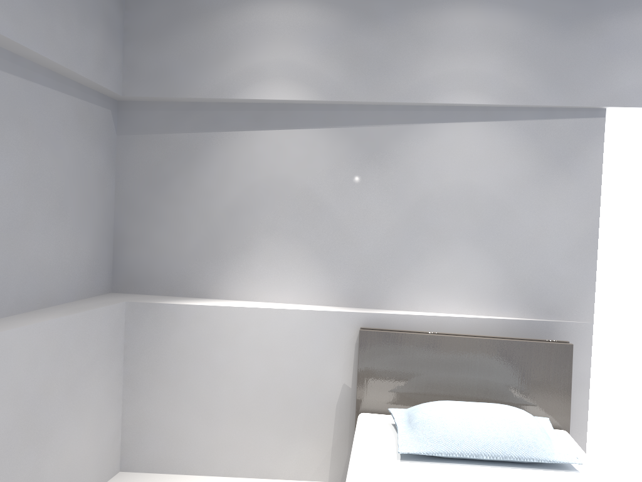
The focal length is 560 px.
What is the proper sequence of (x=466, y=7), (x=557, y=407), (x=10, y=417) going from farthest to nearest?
(x=466, y=7) > (x=557, y=407) > (x=10, y=417)

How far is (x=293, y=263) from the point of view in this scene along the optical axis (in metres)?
3.06

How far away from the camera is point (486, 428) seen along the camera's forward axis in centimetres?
227

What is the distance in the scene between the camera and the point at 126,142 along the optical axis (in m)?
3.17

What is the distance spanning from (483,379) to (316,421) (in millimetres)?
876

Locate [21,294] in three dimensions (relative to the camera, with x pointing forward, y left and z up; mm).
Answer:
(2425, 1306, -234)

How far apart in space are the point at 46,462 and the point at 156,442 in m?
0.66

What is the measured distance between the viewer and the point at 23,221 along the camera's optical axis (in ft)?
7.92

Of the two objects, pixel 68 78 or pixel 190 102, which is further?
pixel 190 102

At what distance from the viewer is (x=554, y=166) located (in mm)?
2876

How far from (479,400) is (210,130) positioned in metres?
2.01

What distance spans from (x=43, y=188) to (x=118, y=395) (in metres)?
1.11

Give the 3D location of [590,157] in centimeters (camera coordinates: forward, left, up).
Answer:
(285, -138, 43)

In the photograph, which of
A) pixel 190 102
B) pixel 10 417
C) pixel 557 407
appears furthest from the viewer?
pixel 190 102

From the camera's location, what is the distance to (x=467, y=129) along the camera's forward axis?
2.93 m

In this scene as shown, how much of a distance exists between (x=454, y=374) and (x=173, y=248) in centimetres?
167

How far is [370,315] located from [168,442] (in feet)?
4.10

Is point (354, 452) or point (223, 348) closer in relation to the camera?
point (354, 452)

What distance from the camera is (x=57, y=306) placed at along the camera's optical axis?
8.71ft

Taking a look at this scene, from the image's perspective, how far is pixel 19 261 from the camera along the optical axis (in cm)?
240

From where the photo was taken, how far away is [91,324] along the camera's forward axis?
8.58ft

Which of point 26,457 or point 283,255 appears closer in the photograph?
point 26,457

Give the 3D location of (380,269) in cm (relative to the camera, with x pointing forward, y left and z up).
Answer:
(300, -32, -15)
